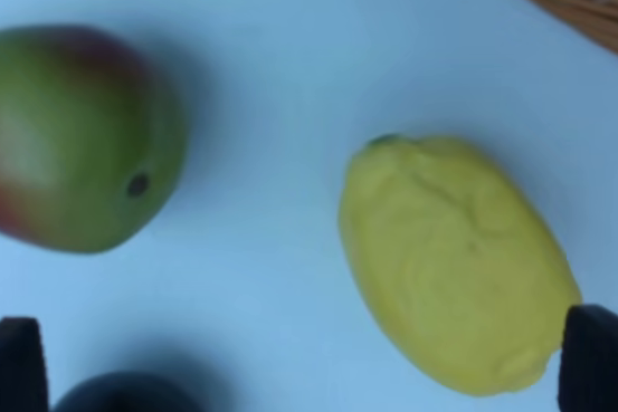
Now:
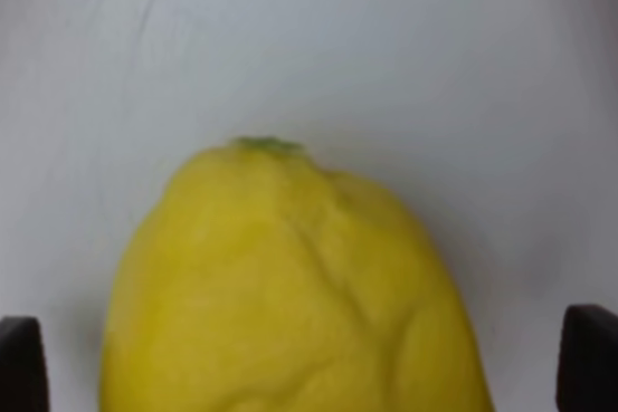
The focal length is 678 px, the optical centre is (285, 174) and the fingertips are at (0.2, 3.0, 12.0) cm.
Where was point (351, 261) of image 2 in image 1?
[438, 176]
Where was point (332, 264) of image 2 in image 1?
[429, 180]
